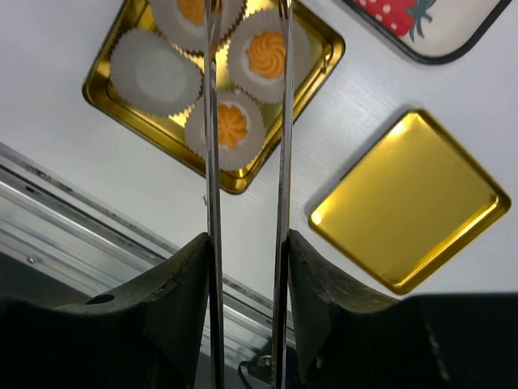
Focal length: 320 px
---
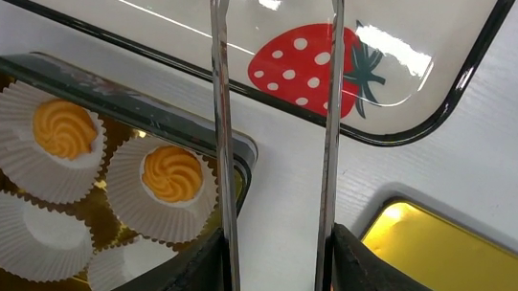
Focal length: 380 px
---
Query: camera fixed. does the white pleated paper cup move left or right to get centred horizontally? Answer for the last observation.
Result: right
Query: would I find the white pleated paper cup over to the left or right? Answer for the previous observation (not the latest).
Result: left
